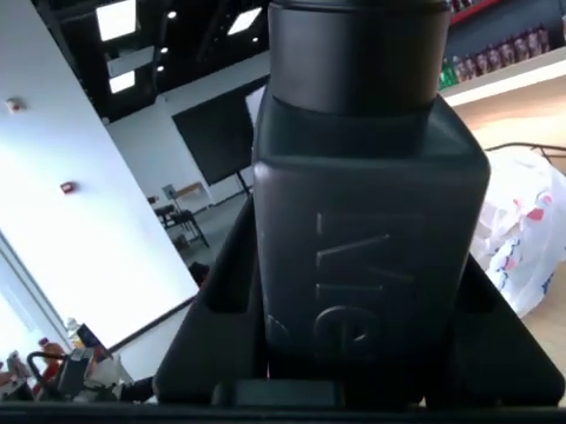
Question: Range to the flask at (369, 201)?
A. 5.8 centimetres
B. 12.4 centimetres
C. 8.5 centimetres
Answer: A

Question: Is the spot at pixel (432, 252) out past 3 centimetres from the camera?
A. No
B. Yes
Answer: B

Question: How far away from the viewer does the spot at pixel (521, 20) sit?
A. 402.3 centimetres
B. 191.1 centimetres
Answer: B

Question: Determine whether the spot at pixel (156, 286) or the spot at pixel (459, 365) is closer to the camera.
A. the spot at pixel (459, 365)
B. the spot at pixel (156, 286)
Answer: A

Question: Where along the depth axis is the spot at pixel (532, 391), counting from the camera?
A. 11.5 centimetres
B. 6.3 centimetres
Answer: B

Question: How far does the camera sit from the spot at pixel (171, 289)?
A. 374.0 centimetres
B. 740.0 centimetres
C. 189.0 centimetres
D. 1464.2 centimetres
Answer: A

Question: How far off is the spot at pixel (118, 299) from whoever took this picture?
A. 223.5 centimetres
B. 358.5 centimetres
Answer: B

